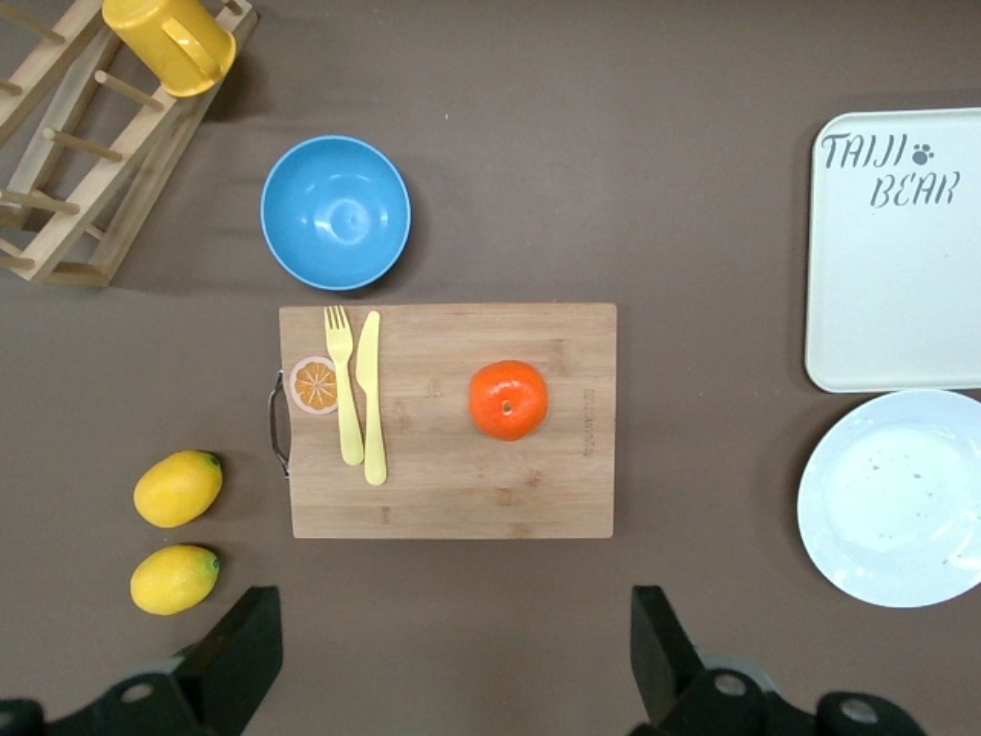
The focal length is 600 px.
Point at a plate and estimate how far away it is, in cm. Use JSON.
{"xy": [897, 494], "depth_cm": 60.4}
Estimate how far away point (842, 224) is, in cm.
57.0
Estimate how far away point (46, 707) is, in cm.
65.3
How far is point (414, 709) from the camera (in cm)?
64.6
